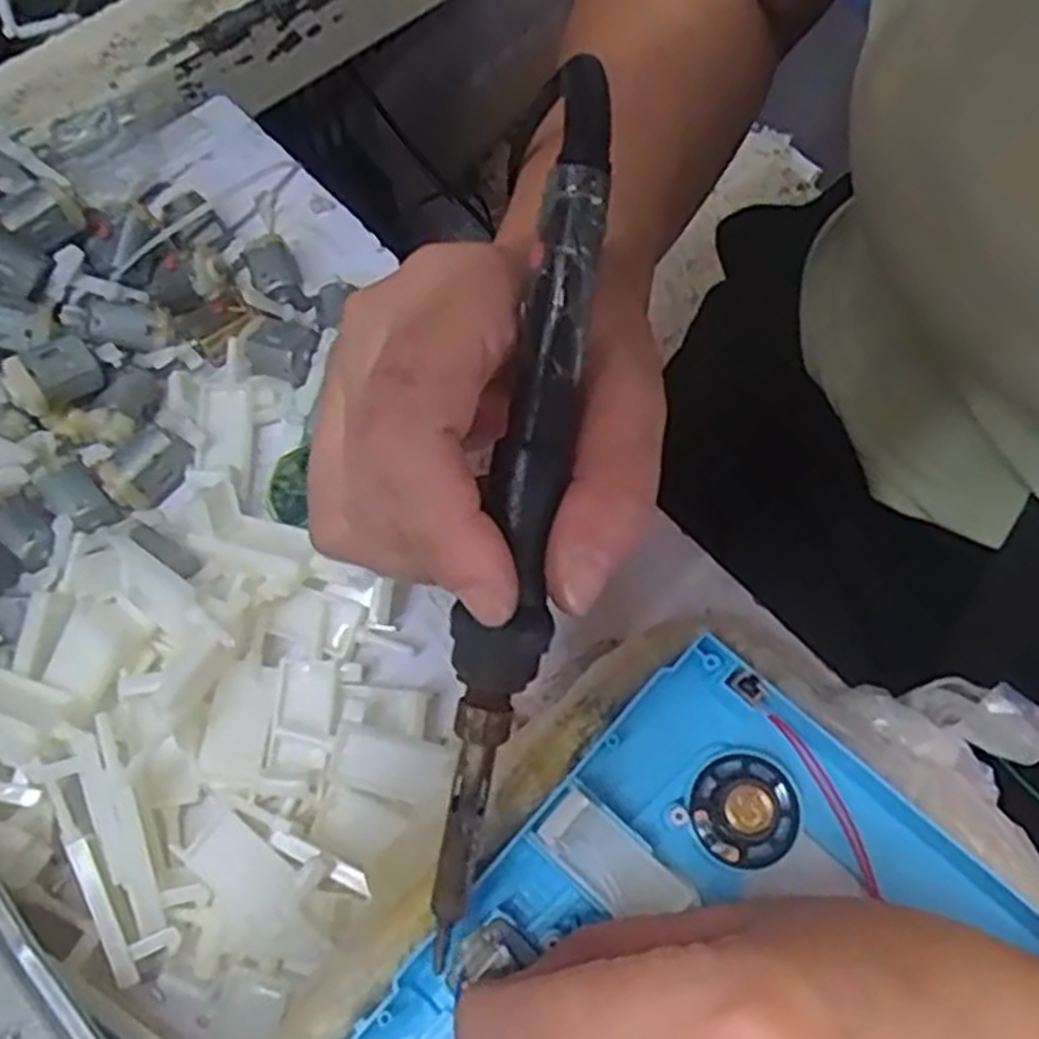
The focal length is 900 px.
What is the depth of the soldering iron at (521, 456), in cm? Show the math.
Edge pixels: (567, 63), (440, 970)
Real span across the view ≈ 20.2 cm
Span in the image = sqrt((567 - 440)^2 + (970 - 63)^2) = 916 px
Depth = focal length * real span / span in the image = 900 * 20.2 / 916 = 19.8 cm
